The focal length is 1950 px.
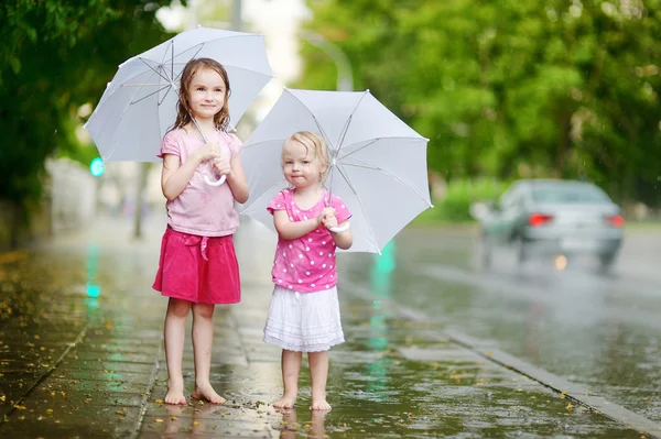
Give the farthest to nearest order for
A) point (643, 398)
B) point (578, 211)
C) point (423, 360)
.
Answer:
point (578, 211) → point (423, 360) → point (643, 398)

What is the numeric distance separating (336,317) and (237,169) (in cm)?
90

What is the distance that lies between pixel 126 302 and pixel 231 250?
949cm

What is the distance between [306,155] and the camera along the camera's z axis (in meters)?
9.63

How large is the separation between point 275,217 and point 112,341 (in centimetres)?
440

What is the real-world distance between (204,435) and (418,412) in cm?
190

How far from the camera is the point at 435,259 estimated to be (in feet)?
134

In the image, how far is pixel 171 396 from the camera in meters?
9.75

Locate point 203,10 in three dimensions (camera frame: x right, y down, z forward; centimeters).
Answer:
(-451, -742, 6903)

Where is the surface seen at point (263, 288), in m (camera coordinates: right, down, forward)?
(-0.83, 0.87, 24.32)

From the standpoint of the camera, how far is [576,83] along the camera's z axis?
79.7 metres

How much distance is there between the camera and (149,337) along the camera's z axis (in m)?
14.5

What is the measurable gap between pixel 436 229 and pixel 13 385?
69.7 meters

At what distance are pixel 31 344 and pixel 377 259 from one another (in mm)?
27048

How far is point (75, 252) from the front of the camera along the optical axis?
35.6 meters

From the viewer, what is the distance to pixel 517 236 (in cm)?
3651

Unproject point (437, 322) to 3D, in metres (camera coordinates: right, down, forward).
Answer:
(1.04, 1.00, 18.89)

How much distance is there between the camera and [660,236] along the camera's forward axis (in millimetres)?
66848

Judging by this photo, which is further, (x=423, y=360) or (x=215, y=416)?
(x=423, y=360)

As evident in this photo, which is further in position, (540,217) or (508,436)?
(540,217)

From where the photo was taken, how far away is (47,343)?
13049 mm

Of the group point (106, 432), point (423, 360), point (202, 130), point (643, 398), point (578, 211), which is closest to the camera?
point (106, 432)
